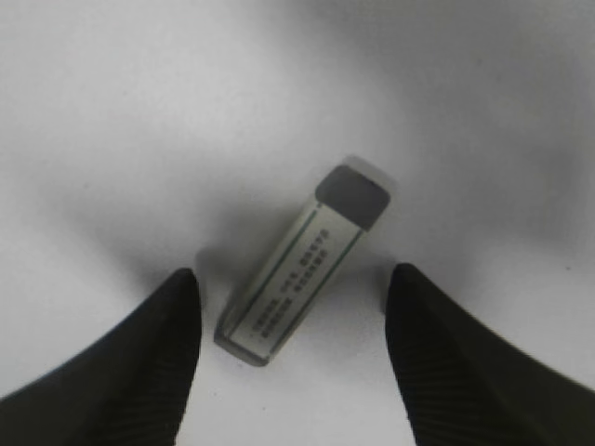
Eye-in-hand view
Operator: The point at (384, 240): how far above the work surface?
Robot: 0.0 inches
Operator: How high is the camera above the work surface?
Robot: 4.4 inches
